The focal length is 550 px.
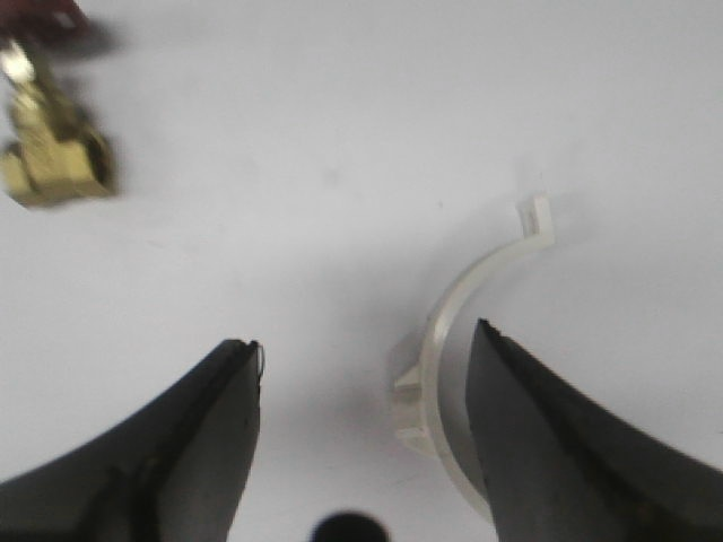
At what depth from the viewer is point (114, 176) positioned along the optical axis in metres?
0.235

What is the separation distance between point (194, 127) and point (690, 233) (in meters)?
0.216

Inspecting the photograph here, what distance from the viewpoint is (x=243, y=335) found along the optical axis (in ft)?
0.763

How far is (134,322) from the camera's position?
0.233 metres

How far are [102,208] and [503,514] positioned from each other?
203 mm

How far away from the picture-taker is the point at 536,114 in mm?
242

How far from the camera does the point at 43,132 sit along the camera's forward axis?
21.1 cm

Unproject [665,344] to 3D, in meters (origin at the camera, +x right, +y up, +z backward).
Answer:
(0.126, -0.041, -0.232)

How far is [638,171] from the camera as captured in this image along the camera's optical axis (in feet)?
0.785

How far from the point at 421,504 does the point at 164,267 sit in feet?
0.473

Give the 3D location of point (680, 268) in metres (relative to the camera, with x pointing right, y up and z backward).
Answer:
(0.134, -0.009, -0.235)

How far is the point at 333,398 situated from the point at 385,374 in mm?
24

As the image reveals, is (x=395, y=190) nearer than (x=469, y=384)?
No

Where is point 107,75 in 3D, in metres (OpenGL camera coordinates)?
(-0.110, 0.074, -0.241)

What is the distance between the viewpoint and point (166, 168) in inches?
9.40

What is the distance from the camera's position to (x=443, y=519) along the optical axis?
0.224m

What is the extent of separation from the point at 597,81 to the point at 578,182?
46 millimetres

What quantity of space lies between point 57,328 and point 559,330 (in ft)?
0.687

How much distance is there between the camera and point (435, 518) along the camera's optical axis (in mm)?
224
